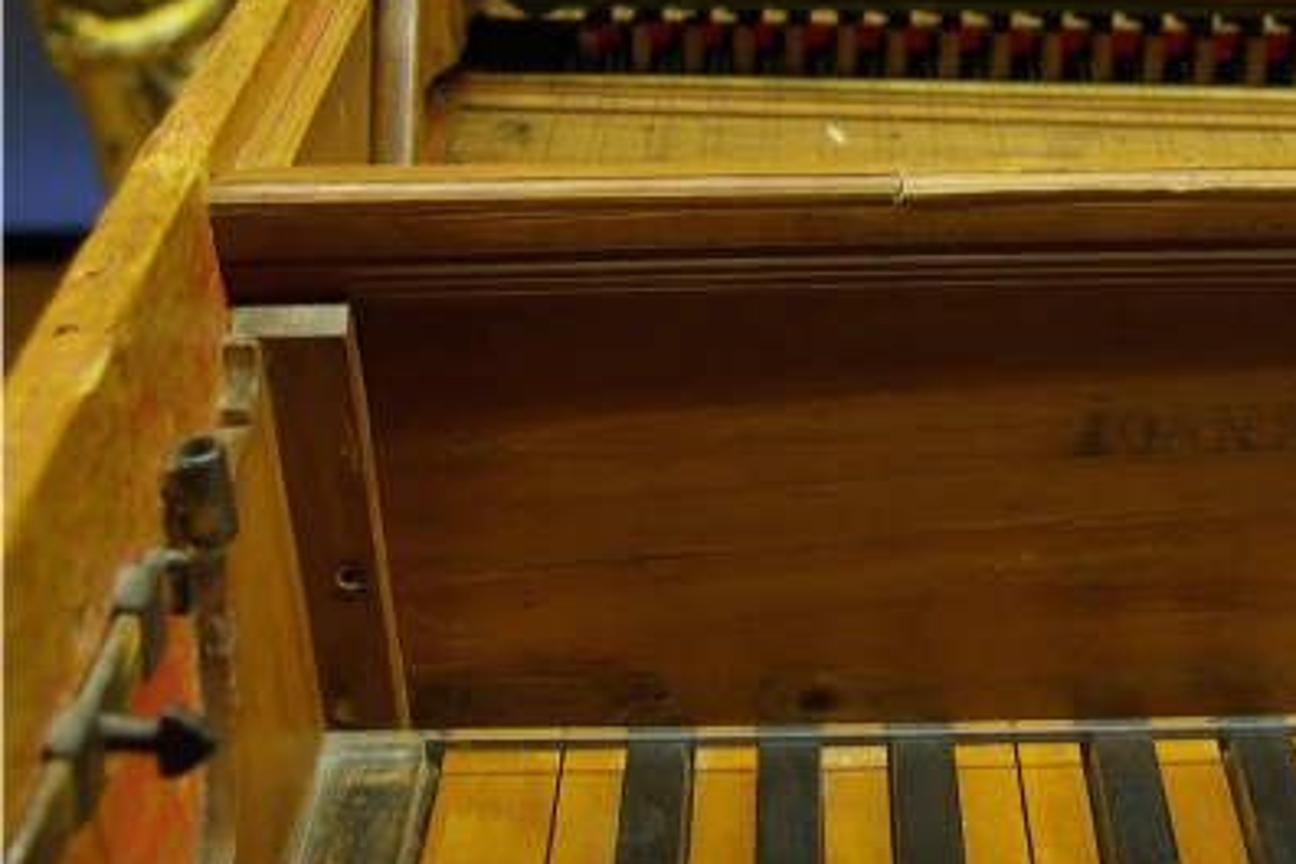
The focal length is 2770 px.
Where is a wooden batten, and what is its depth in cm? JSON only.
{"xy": [335, 508], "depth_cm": 50.0}
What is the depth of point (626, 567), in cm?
52.1
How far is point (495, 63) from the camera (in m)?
0.63
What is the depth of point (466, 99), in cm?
61.2
